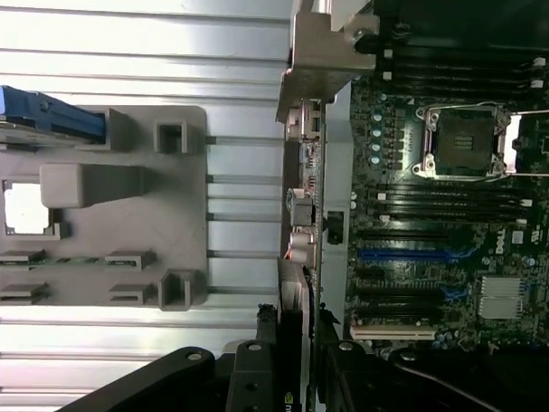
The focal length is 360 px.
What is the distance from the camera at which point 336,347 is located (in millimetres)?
109

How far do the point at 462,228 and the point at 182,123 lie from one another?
296 mm

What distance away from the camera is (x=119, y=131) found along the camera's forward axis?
0.34 meters

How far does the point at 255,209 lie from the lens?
1.230 ft

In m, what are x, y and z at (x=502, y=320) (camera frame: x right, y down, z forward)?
(0.244, 0.122, 0.373)

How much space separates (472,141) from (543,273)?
0.16 m

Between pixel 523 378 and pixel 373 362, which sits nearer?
pixel 373 362

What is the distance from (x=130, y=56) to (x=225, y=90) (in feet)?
0.33

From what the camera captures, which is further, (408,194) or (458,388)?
(408,194)

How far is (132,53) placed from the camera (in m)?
0.36

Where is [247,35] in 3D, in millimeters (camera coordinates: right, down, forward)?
(-27, -171, 358)

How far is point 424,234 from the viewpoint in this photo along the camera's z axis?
0.36 m

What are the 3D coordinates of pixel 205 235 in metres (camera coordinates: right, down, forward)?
(-0.072, 0.031, 0.373)

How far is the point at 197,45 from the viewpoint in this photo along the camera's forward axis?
358 mm

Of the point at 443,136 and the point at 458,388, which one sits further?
the point at 443,136

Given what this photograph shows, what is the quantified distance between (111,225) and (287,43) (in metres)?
0.26

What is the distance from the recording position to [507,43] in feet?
1.09

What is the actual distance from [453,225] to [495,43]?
0.583 ft

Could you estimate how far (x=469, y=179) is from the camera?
14.04 inches

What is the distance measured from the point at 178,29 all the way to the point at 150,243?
0.717 ft

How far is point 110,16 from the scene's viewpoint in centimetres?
35.5
